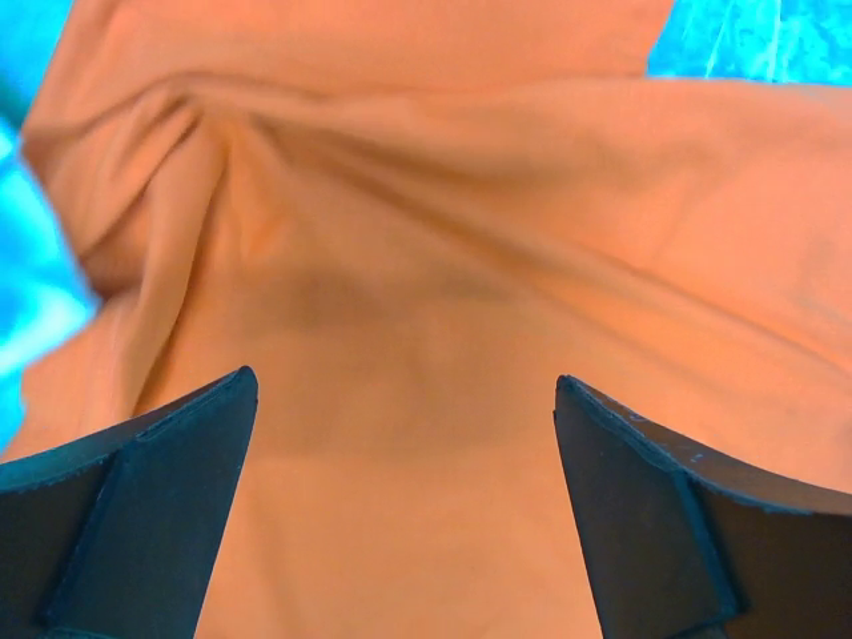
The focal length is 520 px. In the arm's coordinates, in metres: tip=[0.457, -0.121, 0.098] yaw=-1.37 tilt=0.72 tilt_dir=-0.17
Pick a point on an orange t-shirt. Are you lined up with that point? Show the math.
Orange t-shirt: pixel (416, 209)
Going straight down, the gripper lands at: (354, 322)
Gap right in the image: about 0.027 m
Gap up in the image: about 0.049 m
Image right, in the arm's axes = (cos(yaw), sin(yaw)) = (cos(-1.37), sin(-1.37)) = (0.199, -0.980)
Image up, in the arm's axes = (-sin(yaw), cos(yaw)) = (0.980, 0.199)
Move = gap right * image right + gap up * image up = 0.027 * (0.199, -0.980) + 0.049 * (0.980, 0.199) = (0.053, -0.017) m
Target = tip + move = (0.457, -0.121) + (0.053, -0.017) = (0.510, -0.138) m
Distance to move = sqrt(0.053^2 + (-0.017)^2) = 0.056 m
Lined up (within 0.02 m)? 0.056 >= 0.02, so no
